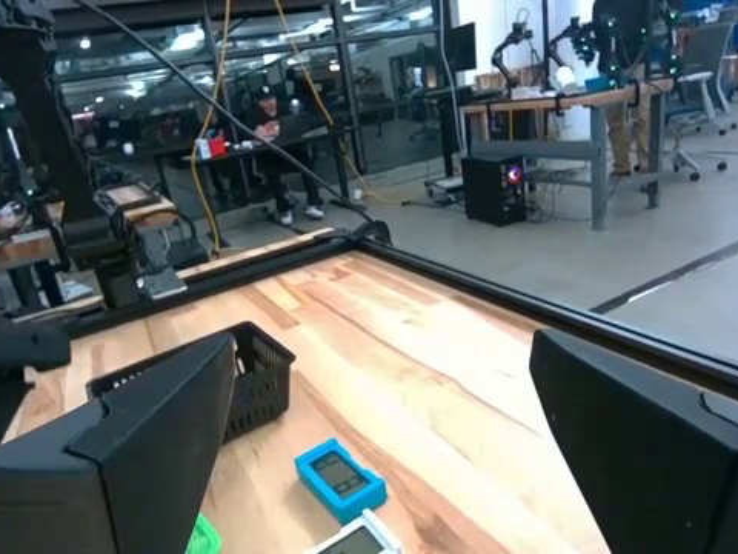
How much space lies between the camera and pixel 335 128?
431.6 cm

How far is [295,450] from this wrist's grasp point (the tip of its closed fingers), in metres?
0.309

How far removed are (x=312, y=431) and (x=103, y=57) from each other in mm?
4554

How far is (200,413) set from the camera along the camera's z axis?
8.6 cm

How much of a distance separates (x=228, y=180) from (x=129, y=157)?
0.814 m

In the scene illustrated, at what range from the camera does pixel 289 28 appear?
13.780 ft

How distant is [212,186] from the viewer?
14.175ft

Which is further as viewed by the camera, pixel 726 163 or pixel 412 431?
pixel 726 163

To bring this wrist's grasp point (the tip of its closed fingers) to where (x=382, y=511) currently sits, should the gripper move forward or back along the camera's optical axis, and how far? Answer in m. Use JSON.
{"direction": "forward", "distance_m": 0.211}

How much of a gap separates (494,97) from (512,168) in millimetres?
513

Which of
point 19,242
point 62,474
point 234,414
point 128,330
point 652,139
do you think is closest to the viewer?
point 62,474

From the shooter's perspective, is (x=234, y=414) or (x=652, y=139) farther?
(x=652, y=139)

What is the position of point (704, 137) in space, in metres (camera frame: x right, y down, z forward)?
(3.130, -1.297, 4.761)

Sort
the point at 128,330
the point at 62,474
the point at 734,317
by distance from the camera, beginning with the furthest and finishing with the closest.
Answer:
1. the point at 734,317
2. the point at 128,330
3. the point at 62,474

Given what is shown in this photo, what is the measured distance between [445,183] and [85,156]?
4.067m

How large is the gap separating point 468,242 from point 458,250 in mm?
146

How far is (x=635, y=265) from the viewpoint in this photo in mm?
2721

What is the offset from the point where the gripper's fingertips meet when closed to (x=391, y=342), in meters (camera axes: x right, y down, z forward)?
(0.017, 0.051, 0.423)

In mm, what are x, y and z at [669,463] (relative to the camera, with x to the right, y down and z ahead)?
(41, 26, 70)

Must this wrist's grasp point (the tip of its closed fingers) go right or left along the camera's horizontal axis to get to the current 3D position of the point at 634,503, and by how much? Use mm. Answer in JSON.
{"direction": "right", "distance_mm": 35}

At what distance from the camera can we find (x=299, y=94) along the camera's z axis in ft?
14.324

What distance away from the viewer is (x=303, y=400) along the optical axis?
45.2 centimetres

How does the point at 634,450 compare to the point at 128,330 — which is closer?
the point at 634,450

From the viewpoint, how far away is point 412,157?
188.76 inches

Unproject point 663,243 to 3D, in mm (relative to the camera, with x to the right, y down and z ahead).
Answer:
(1692, -190, 2937)

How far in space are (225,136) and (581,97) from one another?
93.75 inches

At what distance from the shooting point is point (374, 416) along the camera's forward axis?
16.36 inches
